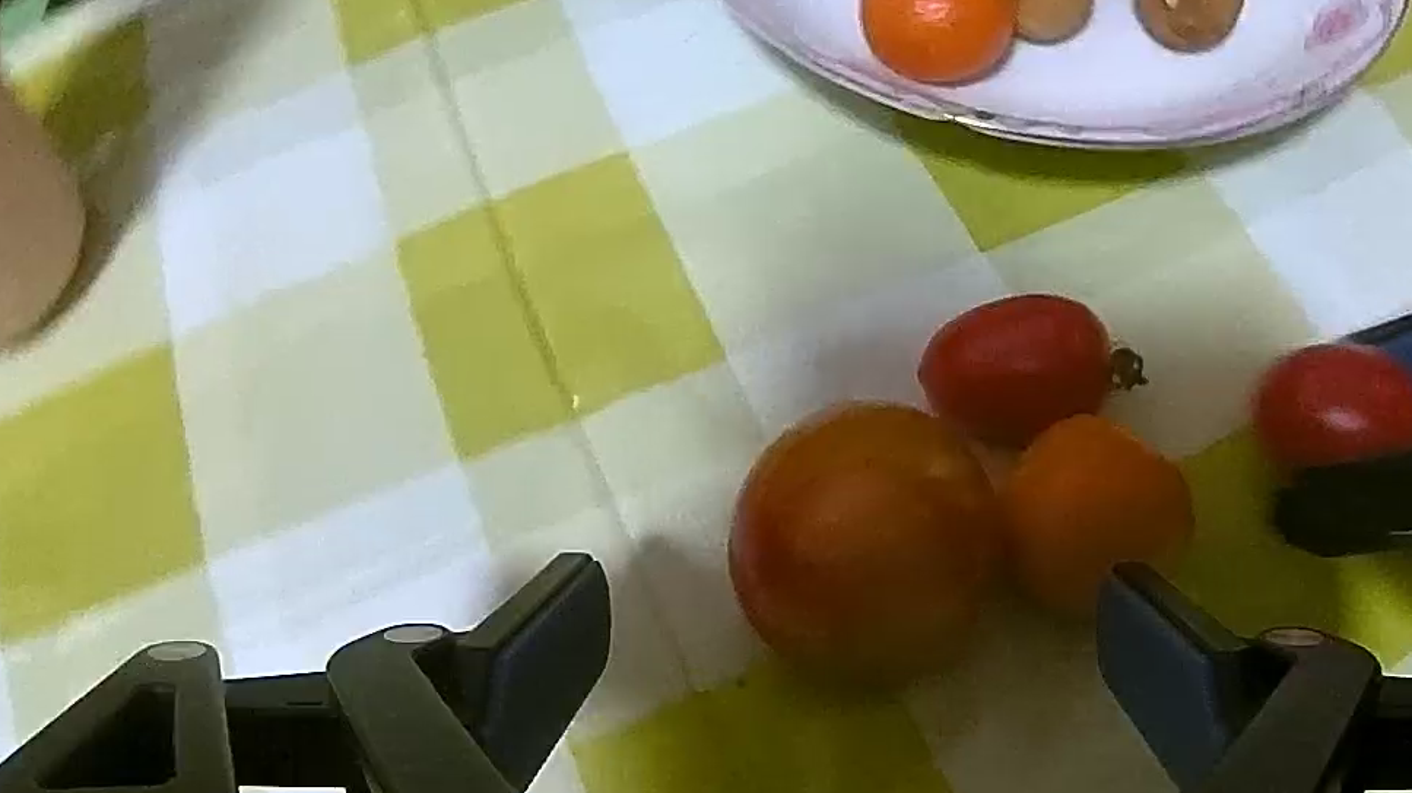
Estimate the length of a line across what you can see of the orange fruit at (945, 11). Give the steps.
Actual size ~ 3.3 cm
Opposite edges: (859, 11), (1017, 11)
Apparent size = 1017 - 859 = 158 px
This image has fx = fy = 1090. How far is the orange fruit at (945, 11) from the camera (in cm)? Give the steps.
Distance = focal length * actual size / apparent size = 1090 * 3.3 / 158 = 22.8 cm
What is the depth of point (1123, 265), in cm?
22.2
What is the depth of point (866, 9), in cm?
22.0
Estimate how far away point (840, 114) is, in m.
0.239
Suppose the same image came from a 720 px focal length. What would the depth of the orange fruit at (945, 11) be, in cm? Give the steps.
Distance = focal length * actual size / apparent size = 720 * 3.3 / 158 = 15.0 cm
